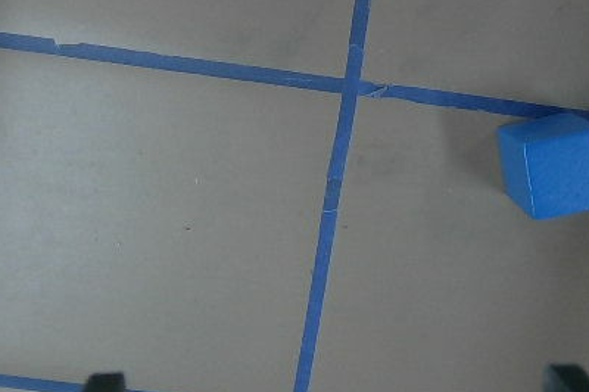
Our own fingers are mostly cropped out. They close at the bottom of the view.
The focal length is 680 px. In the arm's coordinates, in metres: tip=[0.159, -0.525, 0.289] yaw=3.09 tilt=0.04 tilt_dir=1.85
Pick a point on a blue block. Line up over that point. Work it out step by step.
Blue block: pixel (557, 165)
Spot straight below the gripper: (293, 160)
Offset right in the picture ≈ 0.153 m
Offset up in the picture ≈ 0.002 m
Picture right, in the arm's axes = (cos(yaw), sin(yaw)) = (cos(3.09), sin(3.09)) = (-0.999, 0.052)
Picture up, in the arm's axes = (-sin(yaw), cos(yaw)) = (-0.052, -0.999)
Move = offset right × picture right + offset up × picture up = 0.153 × (-0.999, 0.052) + 0.002 × (-0.052, -0.999) = (-0.153, 0.006) m
Goal = tip + move = (0.159, -0.525) + (-0.153, 0.006) = (0.006, -0.519) m
Length of the move = √((-0.153)² + 0.006²) = 0.153 m
Lined up before moving (within 0.02 m)? 0.153 ≥ 0.02, so no
